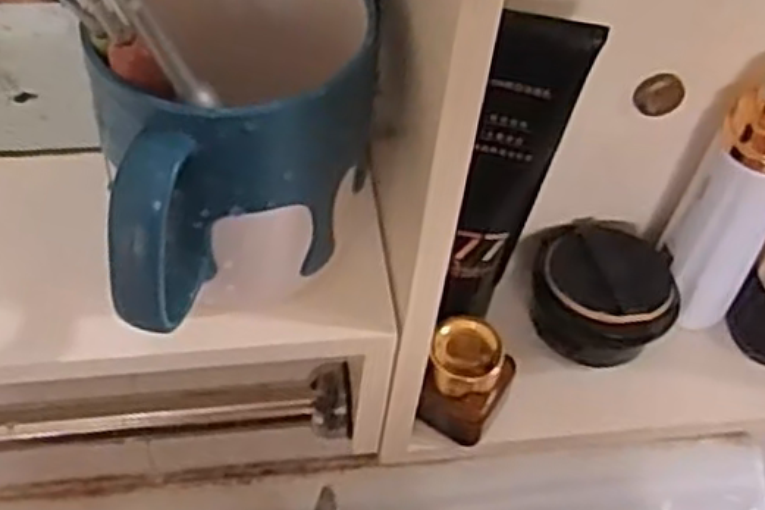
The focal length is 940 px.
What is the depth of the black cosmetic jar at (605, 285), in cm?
41.7
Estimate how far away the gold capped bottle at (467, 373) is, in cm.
38.5
